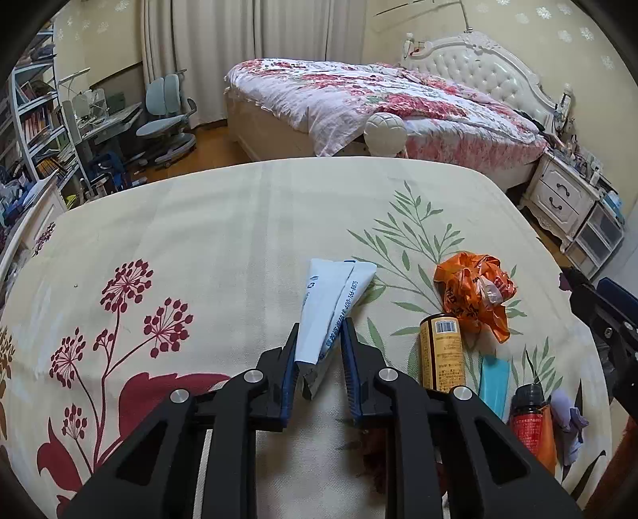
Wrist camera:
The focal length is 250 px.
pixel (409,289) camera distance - 0.160 meters
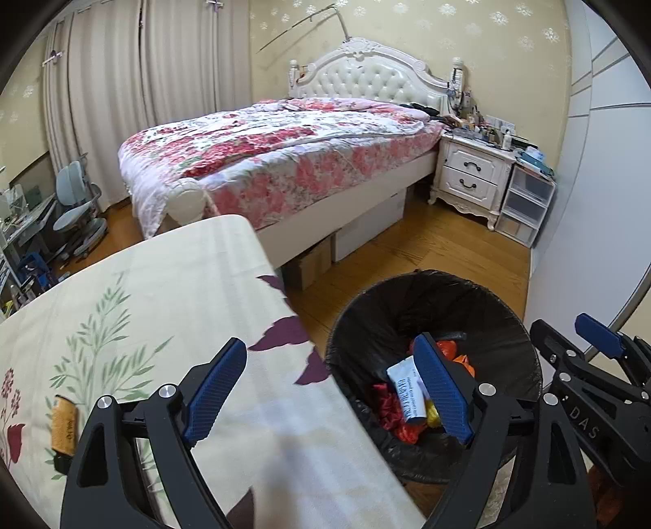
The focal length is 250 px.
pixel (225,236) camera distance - 0.293 meters
